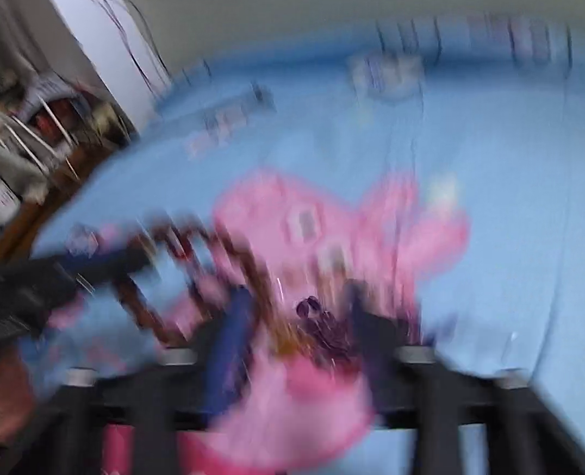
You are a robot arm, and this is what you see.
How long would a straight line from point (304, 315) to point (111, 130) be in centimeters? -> 72.4
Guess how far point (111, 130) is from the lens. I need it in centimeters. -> 69.1
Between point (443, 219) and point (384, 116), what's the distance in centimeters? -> 15.1
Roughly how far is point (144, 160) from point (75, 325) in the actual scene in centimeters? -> 29.2
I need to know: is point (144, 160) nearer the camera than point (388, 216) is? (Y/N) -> N
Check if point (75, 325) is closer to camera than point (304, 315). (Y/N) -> N
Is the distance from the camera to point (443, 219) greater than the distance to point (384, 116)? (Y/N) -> N
